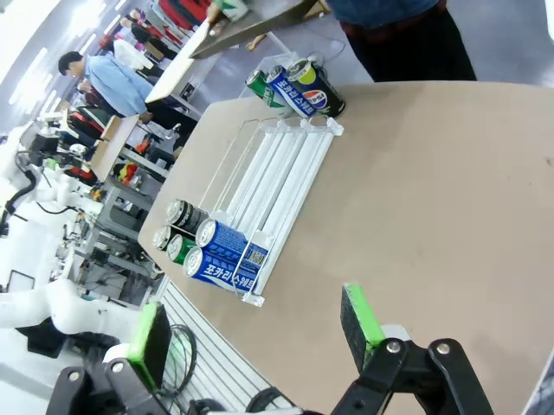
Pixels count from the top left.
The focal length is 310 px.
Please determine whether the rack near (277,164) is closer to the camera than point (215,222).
no

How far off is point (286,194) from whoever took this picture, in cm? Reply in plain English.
Point (286,194) sits 62.4 centimeters from the camera.

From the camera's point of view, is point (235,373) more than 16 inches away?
yes

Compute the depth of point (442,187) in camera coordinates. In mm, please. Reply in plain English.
Point (442,187) sits 415 millimeters from the camera.

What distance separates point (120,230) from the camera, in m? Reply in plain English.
The z-distance from the camera to point (120,230) is 2.488 meters.

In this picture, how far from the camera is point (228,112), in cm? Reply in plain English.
Point (228,112) appears at a camera distance of 100.3 centimeters.

